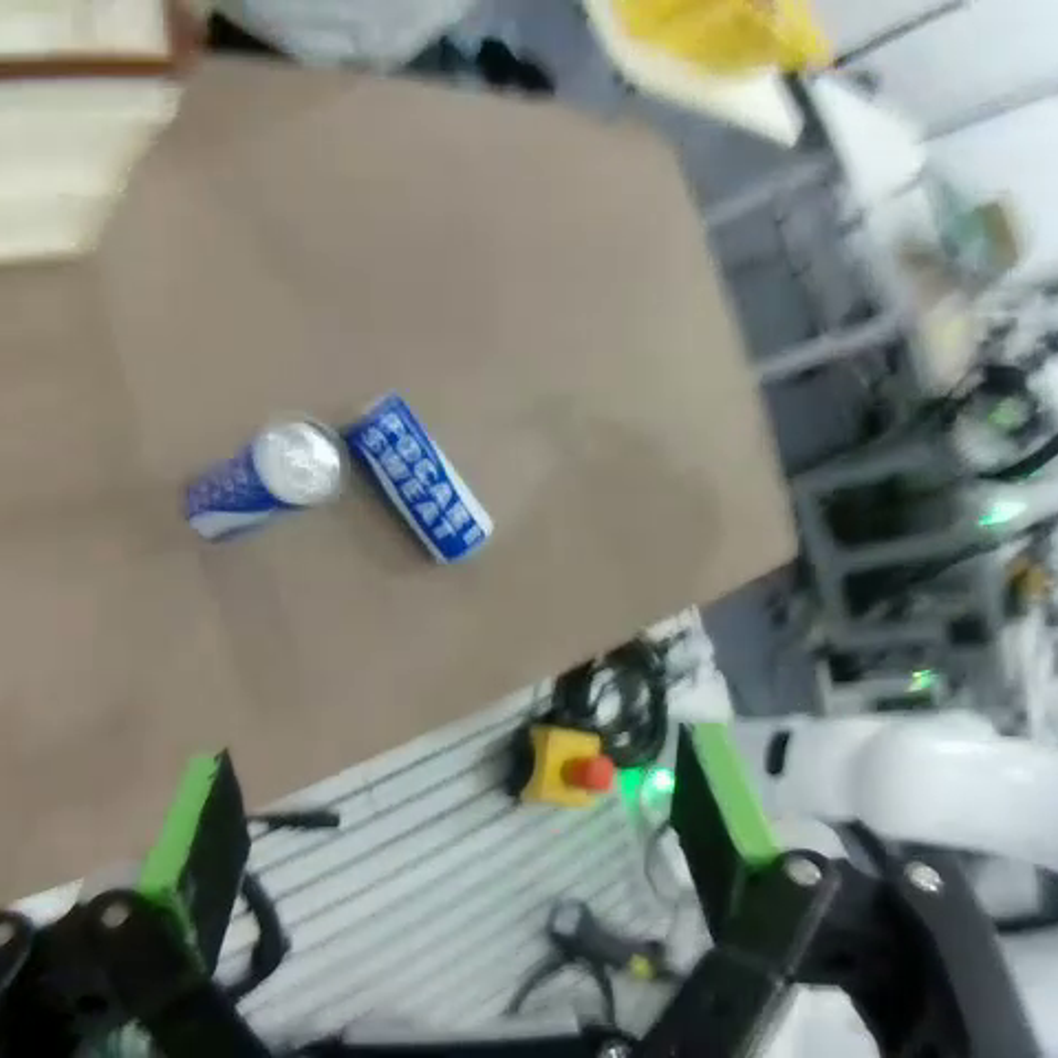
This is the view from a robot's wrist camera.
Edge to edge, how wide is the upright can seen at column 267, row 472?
Around 4.1cm.
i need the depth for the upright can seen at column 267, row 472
Around 41.9cm.
